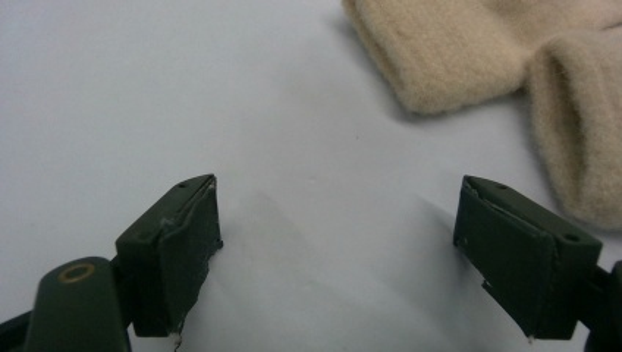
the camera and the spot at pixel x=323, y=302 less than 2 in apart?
No
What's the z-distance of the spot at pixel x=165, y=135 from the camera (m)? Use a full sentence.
The spot at pixel x=165, y=135 has a depth from the camera of 0.125 m.
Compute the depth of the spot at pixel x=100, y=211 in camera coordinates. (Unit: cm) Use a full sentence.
The estimated depth of the spot at pixel x=100, y=211 from the camera is 11.0 cm.
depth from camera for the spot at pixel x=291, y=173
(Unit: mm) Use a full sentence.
Relative to the camera, the spot at pixel x=291, y=173 sits at a depth of 118 mm.
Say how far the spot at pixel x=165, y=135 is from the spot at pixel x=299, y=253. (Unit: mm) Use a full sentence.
The actual distance between the spot at pixel x=165, y=135 and the spot at pixel x=299, y=253 is close to 71 mm.
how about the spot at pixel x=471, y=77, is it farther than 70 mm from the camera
Yes
